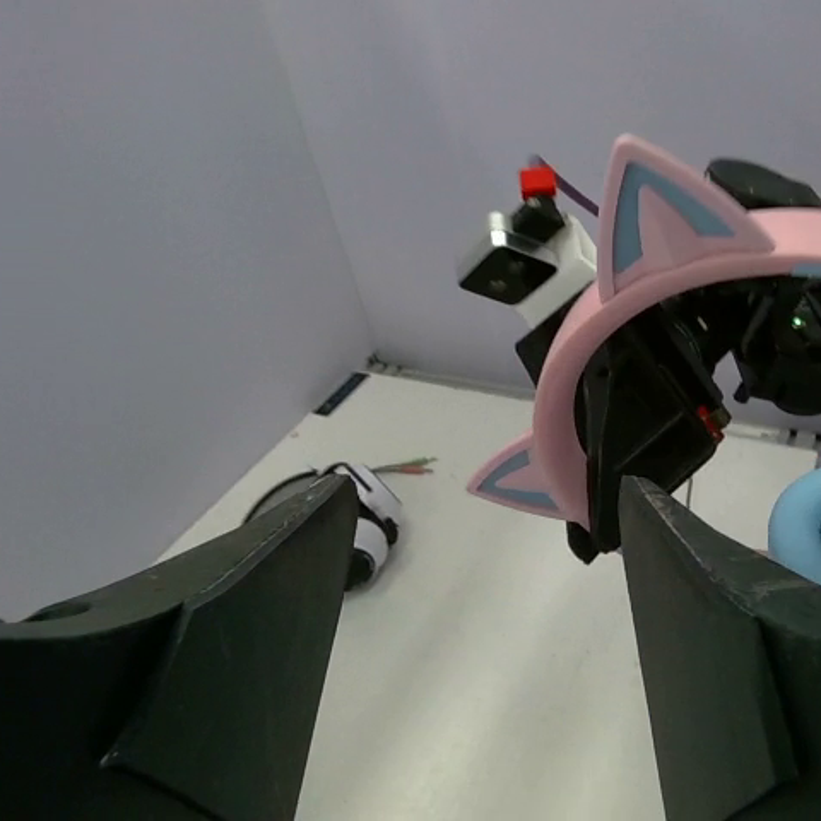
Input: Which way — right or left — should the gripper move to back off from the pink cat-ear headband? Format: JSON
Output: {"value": "left"}
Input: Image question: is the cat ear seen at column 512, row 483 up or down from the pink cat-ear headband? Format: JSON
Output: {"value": "down"}
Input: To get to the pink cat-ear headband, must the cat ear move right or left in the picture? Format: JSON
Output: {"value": "right"}
